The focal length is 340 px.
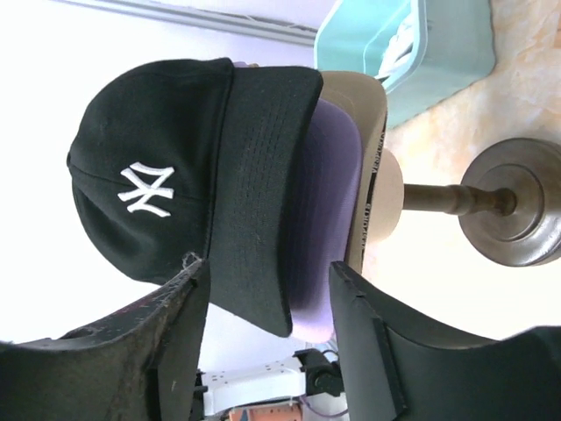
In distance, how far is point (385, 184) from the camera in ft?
0.943

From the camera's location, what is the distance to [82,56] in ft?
2.517

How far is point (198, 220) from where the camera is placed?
20.8cm

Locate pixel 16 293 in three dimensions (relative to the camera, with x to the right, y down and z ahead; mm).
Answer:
(-618, 187, 793)

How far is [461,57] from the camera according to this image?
1.392ft

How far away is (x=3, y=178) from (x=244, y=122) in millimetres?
822

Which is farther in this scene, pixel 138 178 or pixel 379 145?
pixel 138 178

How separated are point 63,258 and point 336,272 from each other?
0.873 m

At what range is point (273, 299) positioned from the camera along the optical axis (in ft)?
0.591

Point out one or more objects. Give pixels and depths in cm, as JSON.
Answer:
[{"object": "tan fabric cap", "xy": [359, 97], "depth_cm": 17.9}]

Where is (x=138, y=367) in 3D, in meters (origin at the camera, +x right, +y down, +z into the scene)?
(-0.029, 0.031, 0.068)

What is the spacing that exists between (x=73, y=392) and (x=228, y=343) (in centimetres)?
98.6

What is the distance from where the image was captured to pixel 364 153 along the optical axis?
0.165m

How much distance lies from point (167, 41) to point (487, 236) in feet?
2.588

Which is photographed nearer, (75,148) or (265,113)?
(265,113)

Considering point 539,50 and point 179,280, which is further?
point 539,50

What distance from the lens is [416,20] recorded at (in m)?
0.382

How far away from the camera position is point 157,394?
0.259 feet
